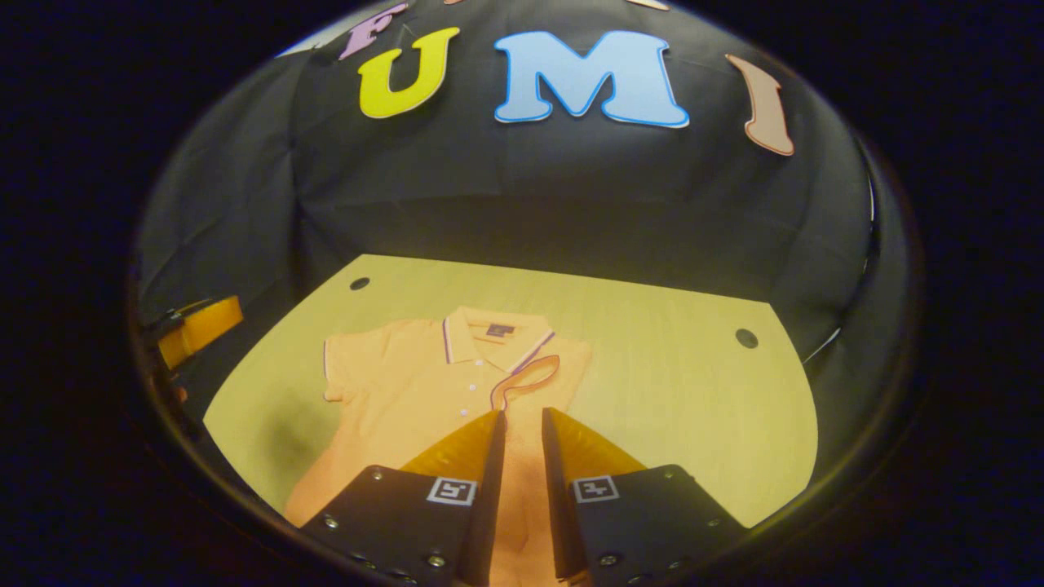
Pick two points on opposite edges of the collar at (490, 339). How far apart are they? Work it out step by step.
Actual size ≈ 15.4 cm
Edge pixels: (444, 334), (541, 346)
Size in pixels = √((541 - 444)² + (346 - 334)²) = 98 px
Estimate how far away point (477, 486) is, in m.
0.068
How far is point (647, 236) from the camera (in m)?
0.470
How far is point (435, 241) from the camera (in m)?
0.639
